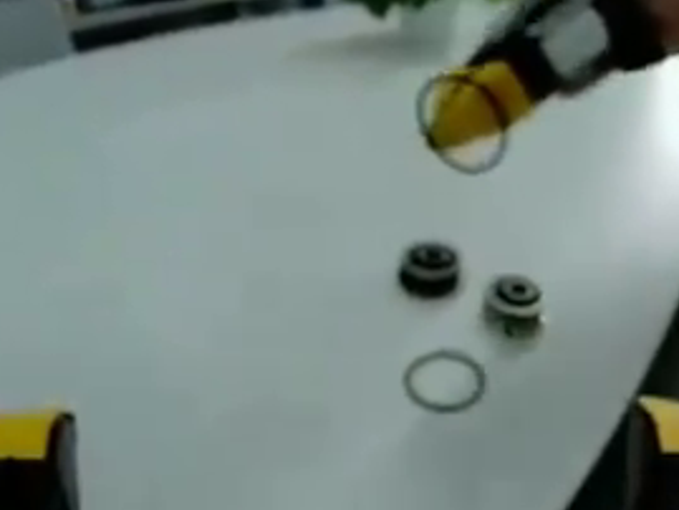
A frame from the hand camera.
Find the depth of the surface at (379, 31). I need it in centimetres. 115 cm
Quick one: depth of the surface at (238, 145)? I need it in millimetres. 577 mm
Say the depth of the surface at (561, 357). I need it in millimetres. 298 mm
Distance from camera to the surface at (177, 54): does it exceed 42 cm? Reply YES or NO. YES
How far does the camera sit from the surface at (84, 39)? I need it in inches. 91 in
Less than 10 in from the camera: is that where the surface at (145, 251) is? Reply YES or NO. NO
